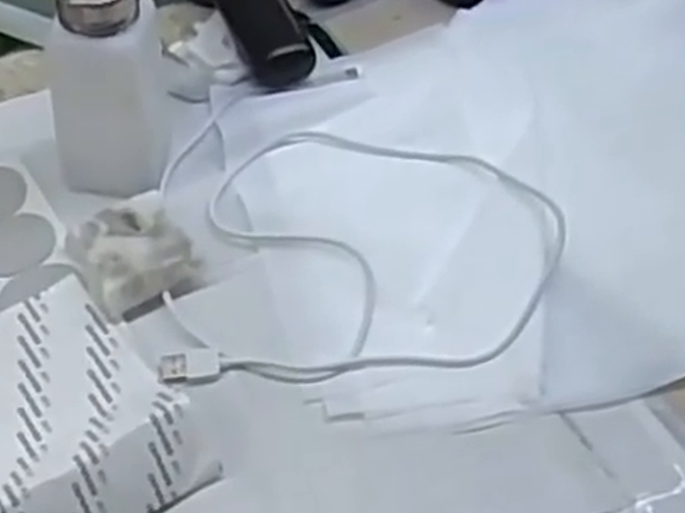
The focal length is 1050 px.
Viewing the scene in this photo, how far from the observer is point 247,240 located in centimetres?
57.0

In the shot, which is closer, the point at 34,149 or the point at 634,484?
the point at 634,484

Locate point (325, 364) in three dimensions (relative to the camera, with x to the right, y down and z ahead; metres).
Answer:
(-0.009, 0.054, 0.519)

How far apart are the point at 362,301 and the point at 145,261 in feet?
0.37

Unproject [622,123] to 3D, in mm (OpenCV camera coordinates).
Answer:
(159, -76, 622)

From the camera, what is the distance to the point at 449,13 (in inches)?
27.83

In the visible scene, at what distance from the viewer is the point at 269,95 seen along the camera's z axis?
0.64m

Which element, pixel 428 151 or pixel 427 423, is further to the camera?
pixel 428 151

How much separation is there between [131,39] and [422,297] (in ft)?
0.65

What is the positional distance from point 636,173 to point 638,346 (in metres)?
0.11

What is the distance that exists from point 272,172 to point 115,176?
0.301ft

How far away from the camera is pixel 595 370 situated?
1.702 ft

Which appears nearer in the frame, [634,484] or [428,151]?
[634,484]

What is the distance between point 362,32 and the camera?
70.4 centimetres

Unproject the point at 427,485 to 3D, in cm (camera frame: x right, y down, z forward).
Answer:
(3.8, 10.6, 48.3)

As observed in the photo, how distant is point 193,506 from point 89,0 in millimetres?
249

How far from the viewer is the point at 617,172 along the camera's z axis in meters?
0.59

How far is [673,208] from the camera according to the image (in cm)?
58.3

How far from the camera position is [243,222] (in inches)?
22.58

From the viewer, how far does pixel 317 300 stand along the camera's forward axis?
1.778 ft

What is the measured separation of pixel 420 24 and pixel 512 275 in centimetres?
22.5
